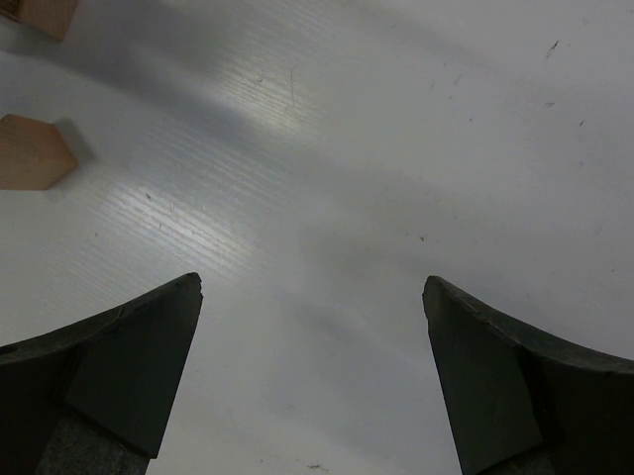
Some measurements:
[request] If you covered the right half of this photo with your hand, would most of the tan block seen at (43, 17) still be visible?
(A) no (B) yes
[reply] B
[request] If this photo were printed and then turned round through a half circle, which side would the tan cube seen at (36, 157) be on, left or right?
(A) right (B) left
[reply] A
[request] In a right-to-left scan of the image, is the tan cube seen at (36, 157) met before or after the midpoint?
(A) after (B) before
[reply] A
